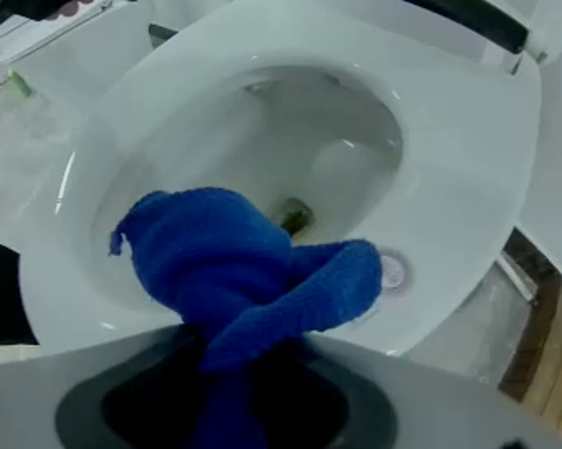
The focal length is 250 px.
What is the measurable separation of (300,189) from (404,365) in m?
0.40

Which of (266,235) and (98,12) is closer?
(266,235)

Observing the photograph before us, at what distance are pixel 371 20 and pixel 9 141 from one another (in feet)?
5.20

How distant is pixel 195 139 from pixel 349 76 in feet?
0.71

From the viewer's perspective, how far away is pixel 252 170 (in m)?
0.42

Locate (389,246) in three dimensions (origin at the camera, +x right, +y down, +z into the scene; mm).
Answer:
(64, 13, 147)

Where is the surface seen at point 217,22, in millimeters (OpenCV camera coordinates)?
(-69, -254, 249)

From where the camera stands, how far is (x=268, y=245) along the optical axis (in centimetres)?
10.5

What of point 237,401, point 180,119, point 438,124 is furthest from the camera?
point 180,119

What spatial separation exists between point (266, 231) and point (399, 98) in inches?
7.68

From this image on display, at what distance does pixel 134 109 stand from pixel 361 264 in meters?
0.24

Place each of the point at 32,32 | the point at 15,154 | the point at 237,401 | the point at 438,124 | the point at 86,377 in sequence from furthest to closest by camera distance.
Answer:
the point at 15,154
the point at 32,32
the point at 438,124
the point at 237,401
the point at 86,377

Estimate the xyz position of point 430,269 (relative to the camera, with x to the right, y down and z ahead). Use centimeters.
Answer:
(8.3, 2.6, 13.4)

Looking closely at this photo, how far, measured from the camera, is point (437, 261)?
0.14 metres

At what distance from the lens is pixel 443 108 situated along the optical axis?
19.4 centimetres

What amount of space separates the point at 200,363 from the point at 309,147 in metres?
0.38

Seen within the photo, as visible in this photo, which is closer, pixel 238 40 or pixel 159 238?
pixel 159 238

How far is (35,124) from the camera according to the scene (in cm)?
81.1

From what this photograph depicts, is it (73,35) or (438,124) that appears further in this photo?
(73,35)

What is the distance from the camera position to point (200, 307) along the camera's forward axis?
0.09 m

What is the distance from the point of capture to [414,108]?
0.20 m

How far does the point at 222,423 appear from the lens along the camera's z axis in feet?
0.30

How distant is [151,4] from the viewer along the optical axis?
0.62m
